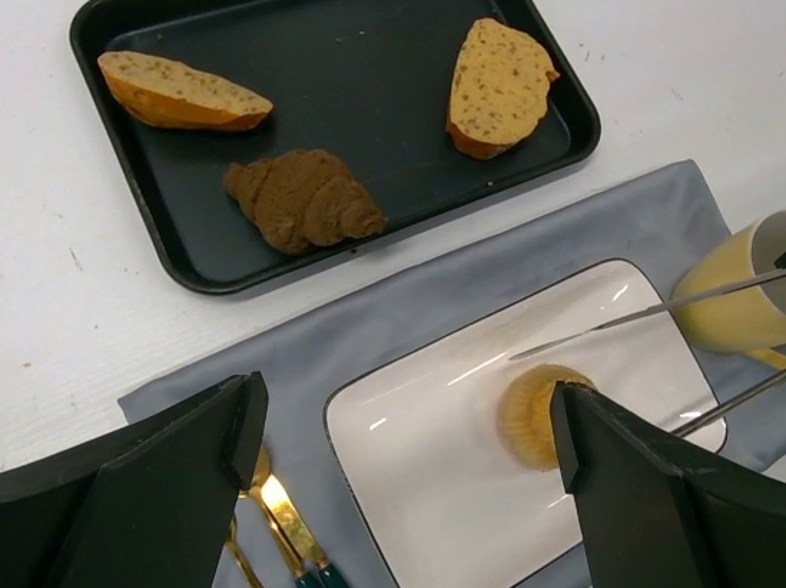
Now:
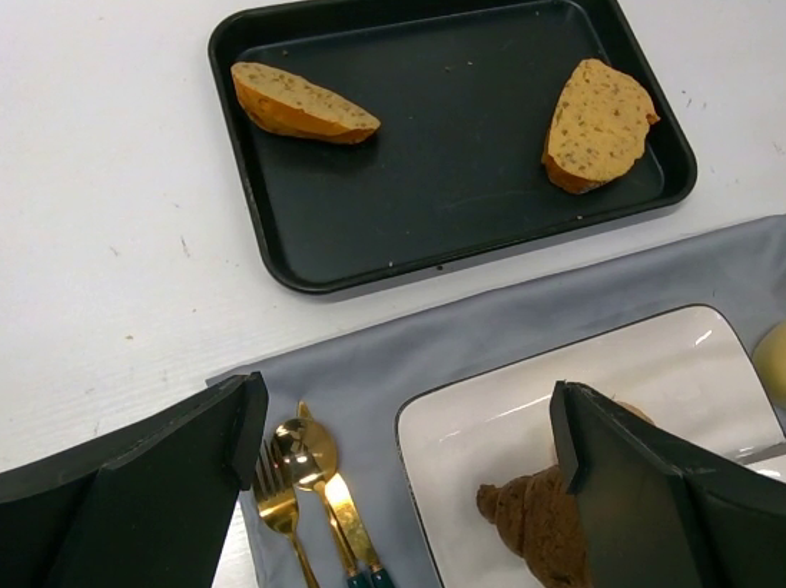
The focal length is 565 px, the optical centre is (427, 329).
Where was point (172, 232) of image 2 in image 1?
[59, 245]
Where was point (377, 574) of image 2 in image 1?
[325, 570]
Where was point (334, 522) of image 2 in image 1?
[274, 525]
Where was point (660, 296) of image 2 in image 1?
[577, 254]
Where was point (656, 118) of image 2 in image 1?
[556, 74]
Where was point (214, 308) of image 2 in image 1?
[117, 321]
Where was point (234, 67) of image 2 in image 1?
[101, 59]
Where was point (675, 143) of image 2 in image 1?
[576, 99]
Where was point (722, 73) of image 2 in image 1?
[616, 23]
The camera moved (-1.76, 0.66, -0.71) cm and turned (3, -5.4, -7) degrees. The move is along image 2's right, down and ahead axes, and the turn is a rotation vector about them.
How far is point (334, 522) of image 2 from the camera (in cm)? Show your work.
Match in image 1: (274, 525)
Lens distortion: small
Corrected for the turn = (274, 525) rotated by (-3, 5.4, 7) degrees = (303, 537)
Shift in x = 303 - 334 = -31 px
Pixels from centre = 303 - 427 = -124 px
Depth = (focal length * move right - pixels from centre * move ahead) / shift = (565 * (-1.76) - (-124) * (-0.71)) / (-31) = (-994.4 - 88.04) / (-31) = -1082.44 / (-31) = 34.9 cm
